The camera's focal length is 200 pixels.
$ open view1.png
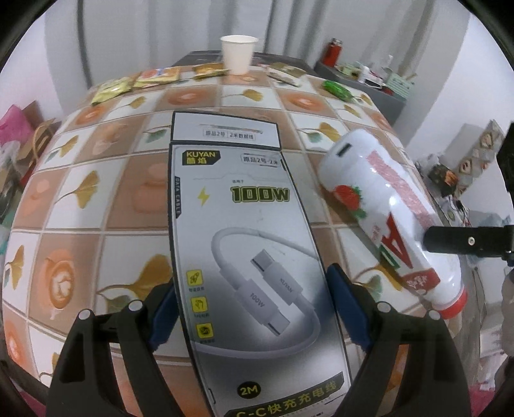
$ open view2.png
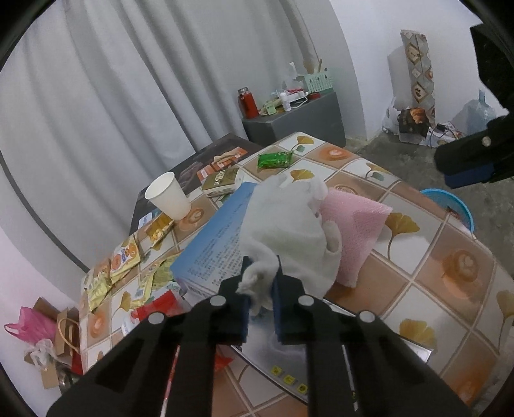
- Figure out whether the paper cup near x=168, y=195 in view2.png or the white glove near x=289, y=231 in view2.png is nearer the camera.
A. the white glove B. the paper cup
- A
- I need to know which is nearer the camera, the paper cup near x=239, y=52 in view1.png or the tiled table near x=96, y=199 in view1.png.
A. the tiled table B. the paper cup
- A
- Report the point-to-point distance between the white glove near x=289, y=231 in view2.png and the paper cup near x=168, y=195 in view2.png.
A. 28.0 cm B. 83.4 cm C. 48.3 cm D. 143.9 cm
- A
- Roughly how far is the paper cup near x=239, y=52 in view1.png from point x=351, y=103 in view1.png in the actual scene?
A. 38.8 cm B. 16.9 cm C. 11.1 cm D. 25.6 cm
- D
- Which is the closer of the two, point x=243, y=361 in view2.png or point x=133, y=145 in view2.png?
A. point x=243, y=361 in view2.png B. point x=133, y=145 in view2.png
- A
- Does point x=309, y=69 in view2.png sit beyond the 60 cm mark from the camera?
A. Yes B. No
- A
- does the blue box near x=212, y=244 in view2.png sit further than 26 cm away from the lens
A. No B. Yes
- A
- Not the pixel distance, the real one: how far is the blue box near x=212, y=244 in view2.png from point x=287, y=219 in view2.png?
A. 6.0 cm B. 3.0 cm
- A
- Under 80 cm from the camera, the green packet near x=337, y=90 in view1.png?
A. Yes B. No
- A
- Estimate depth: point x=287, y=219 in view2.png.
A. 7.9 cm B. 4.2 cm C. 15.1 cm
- C
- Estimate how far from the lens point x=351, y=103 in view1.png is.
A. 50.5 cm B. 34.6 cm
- B
